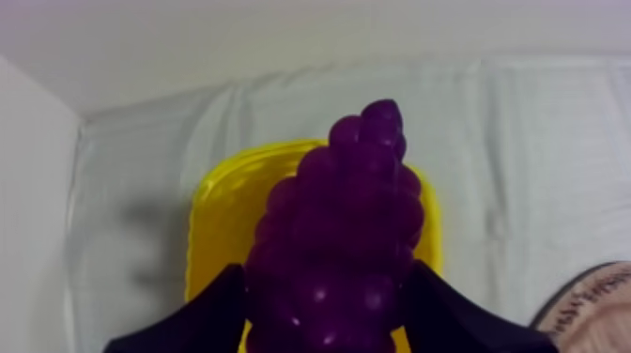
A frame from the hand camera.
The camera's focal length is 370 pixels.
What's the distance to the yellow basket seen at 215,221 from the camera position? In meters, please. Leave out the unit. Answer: 0.296
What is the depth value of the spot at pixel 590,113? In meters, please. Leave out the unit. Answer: 0.378
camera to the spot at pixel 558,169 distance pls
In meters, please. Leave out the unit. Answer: 0.364
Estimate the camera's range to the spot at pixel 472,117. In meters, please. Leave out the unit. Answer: 0.396
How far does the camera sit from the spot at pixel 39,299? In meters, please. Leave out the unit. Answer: 0.338
